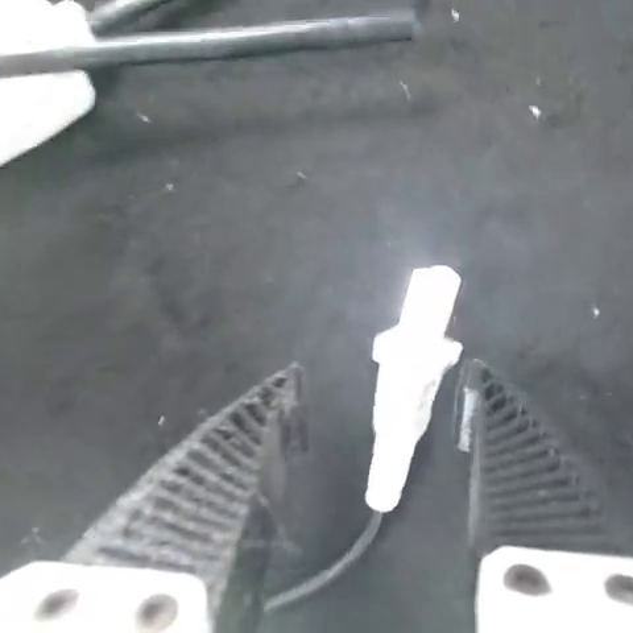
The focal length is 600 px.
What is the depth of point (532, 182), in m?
0.133
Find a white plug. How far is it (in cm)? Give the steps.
Pixel: (404, 409)
Edge pixels: (372, 454), (450, 268)
Size in pixels = sqrt((450 - 372)**2 + (454 - 268)**2) = 202 px
Actual size ~ 4.6 cm
Depth = focal length * actual size / size in pixels = 600 * 4.6 / 202 = 13.7 cm
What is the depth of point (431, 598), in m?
0.138
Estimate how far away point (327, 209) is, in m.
0.140
